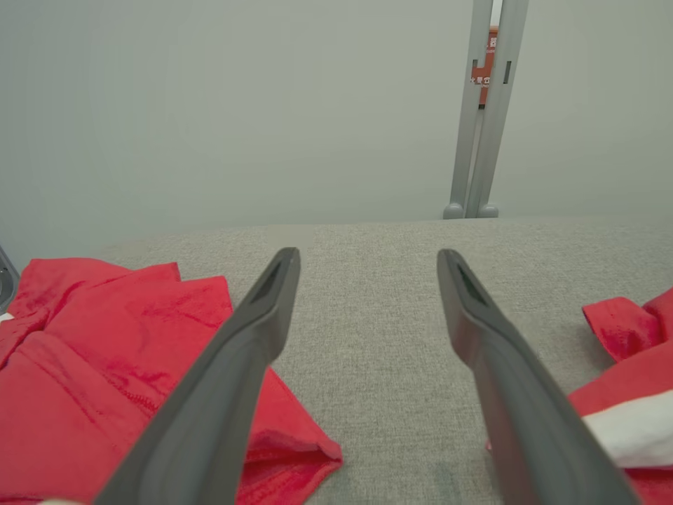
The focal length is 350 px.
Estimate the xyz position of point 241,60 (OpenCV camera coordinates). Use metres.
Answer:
(-0.151, -0.306, 0.538)

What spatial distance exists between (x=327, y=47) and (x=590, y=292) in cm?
49.4

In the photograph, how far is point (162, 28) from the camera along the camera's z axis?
0.515m

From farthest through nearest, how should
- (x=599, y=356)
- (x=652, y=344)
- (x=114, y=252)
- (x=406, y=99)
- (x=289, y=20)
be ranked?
1. (x=406, y=99)
2. (x=289, y=20)
3. (x=114, y=252)
4. (x=599, y=356)
5. (x=652, y=344)

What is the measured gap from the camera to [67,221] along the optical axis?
710 millimetres

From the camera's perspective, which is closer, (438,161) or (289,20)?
(289,20)

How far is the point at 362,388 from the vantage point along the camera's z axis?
197 millimetres

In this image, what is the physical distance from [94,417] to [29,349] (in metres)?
0.082

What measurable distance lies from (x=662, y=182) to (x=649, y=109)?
0.162m

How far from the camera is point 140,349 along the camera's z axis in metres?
0.196

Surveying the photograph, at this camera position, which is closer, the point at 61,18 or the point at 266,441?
the point at 266,441

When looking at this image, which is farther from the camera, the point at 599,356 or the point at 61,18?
the point at 61,18

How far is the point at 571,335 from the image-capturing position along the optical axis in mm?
215

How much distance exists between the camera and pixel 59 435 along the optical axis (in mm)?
156

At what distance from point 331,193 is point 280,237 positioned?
320 mm

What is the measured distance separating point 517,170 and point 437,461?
592mm

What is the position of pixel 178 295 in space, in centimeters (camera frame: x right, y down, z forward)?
(-10.5, 2.8, 23.4)

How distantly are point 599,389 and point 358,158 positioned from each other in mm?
530

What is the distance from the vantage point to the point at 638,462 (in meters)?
0.135

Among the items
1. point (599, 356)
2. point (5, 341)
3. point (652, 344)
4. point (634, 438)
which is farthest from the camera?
point (5, 341)

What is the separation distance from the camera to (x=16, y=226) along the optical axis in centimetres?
71.7

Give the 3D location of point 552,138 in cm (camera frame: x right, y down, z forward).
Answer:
(38.5, -20.4, 57.6)

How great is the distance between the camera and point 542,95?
21.19 inches
